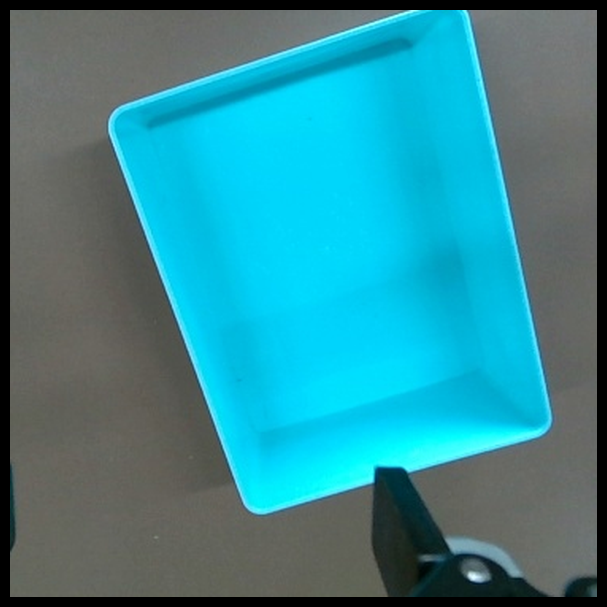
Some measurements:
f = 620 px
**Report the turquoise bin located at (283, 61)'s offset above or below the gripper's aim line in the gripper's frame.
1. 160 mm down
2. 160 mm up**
2.

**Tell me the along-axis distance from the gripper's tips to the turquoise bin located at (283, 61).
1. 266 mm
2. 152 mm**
1.

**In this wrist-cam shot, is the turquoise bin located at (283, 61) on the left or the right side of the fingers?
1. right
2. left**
1.

